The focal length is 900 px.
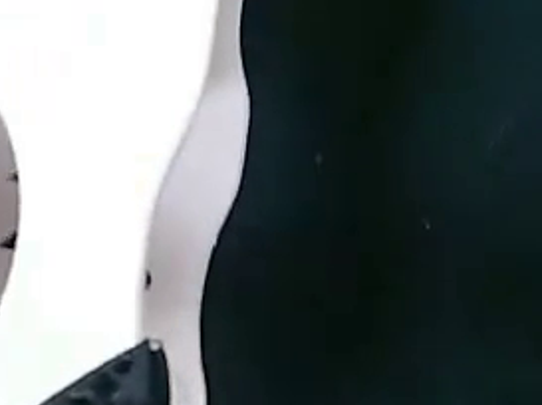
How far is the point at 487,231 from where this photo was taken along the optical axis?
204mm

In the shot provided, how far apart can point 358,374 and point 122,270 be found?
3.02 inches

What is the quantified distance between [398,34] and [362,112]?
0.065 feet

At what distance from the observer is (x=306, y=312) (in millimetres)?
202

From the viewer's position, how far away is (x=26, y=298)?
0.14 meters

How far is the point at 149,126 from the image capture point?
0.14 metres

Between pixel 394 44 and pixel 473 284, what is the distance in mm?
58

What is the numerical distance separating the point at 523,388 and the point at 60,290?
0.353 feet

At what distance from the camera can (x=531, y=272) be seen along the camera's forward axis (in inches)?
7.96

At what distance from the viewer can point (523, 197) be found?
205 mm

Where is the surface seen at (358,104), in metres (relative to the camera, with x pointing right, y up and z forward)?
(0.020, 0.022, 0.209)

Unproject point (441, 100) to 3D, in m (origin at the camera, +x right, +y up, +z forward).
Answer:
(0.039, 0.023, 0.209)

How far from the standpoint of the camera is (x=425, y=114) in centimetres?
20.9

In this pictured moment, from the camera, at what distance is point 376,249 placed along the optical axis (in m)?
0.20

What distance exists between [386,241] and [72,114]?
8.5cm

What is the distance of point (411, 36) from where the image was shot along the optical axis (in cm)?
21.2

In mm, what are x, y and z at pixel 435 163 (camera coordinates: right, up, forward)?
(37, 9, 207)
